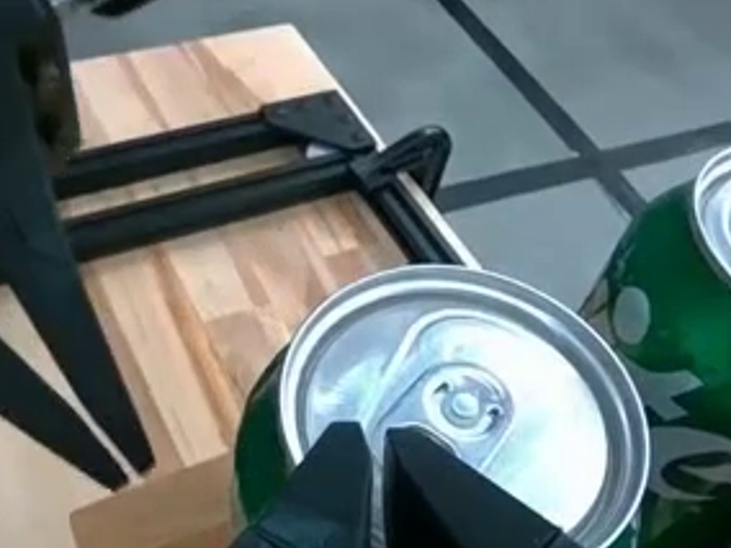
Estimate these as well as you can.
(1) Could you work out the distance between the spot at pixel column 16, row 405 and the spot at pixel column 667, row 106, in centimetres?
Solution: roughly 222.0 cm
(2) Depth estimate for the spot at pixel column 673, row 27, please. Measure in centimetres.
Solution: roughly 240.5 cm
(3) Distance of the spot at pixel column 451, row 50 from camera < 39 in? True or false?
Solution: false
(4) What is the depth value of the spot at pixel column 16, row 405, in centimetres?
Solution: roughly 13.3 cm
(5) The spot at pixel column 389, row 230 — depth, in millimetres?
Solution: roughly 549 mm
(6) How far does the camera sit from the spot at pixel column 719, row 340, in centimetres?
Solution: roughly 15.3 cm
